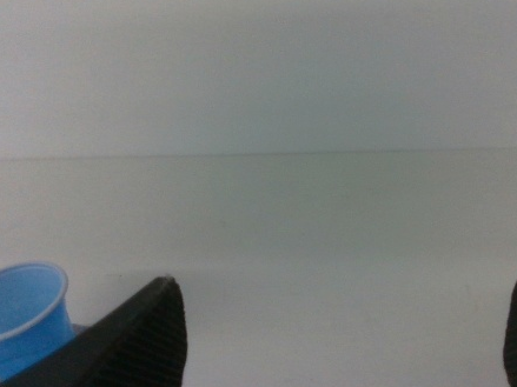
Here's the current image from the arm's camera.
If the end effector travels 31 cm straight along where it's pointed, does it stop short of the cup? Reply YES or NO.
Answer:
NO
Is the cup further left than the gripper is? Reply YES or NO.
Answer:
YES
